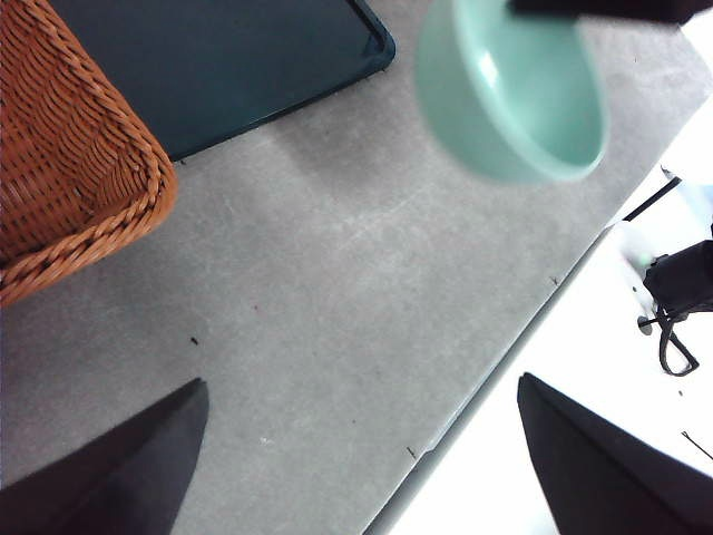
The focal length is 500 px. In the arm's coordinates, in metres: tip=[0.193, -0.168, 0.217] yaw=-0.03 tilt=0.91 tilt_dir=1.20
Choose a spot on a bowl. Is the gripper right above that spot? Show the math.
Bowl: pixel (513, 90)
Where the gripper would land: (230, 474)
Error right in the picture ~ 0.132 m
Error up in the picture ~ 0.222 m
Picture right, in the arm's axes = (cos(yaw), sin(yaw)) = (cos(-0.03), sin(-0.03)) = (1.000, -0.030)
Picture up, in the arm's axes = (-sin(yaw), cos(yaw)) = (0.030, 1.000)
Move = error right * picture right + error up * picture up = 0.132 * (1.000, -0.030) + 0.222 * (0.030, 1.000) = (0.139, 0.218) m
Target = tip + move = (0.193, -0.168) + (0.139, 0.218) = (0.332, 0.050) m
Distance to move = sqrt(0.139**2 + 0.218**2) = 0.259 m
Lined up (within 0.02 m)? 0.259 >= 0.02, so no
